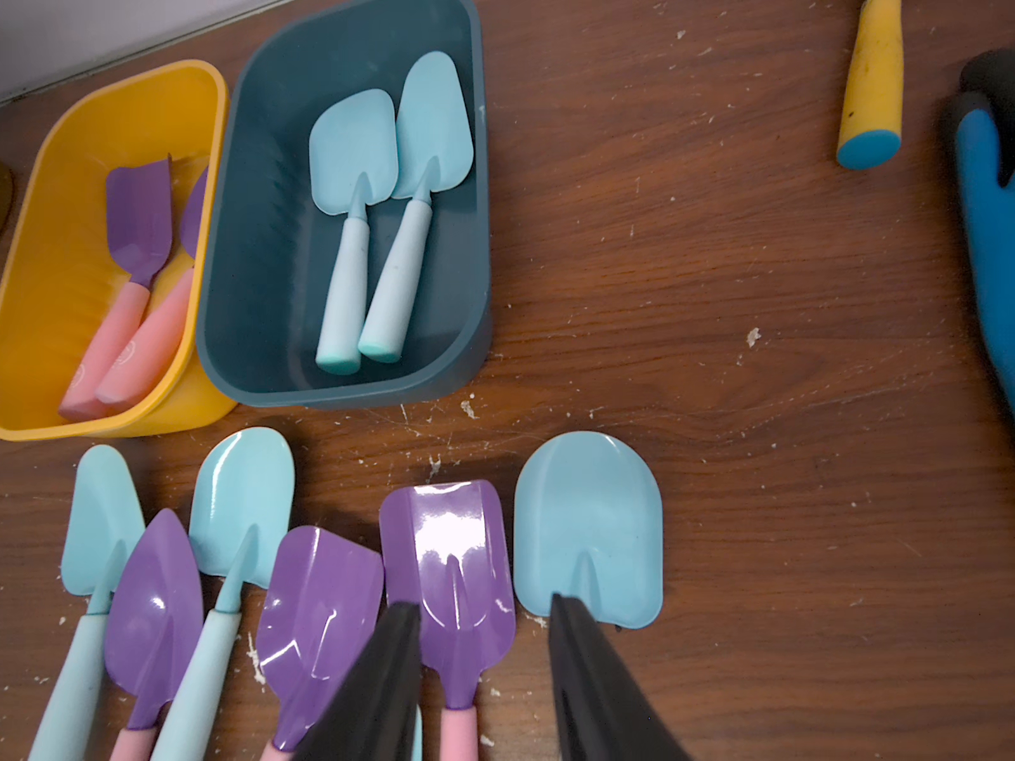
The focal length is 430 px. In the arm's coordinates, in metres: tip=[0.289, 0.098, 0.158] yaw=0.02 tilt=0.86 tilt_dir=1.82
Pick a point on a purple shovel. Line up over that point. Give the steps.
Purple shovel: pixel (447, 547)
Going straight down, the gripper lands at: (543, 589)
Offset right in the image ≈ -0.047 m
Offset up in the image ≈ 0.019 m
Image right, in the arm's axes = (cos(yaw), sin(yaw)) = (cos(0.02), sin(0.02)) = (1.000, 0.020)
Image up, in the arm's axes = (-sin(yaw), cos(yaw)) = (-0.020, 1.000)
Move = offset right · image right + offset up · image up = -0.047 · (1.000, 0.020) + 0.019 · (-0.020, 1.000) = (-0.047, 0.018) m
New position = tip + move = (0.289, 0.098) + (-0.047, 0.018) = (0.242, 0.116) m
Length of the move = √((-0.047)² + 0.018²) = 0.050 m
Lined up before the move (within 0.02 m)? 0.050 ≥ 0.02, so no
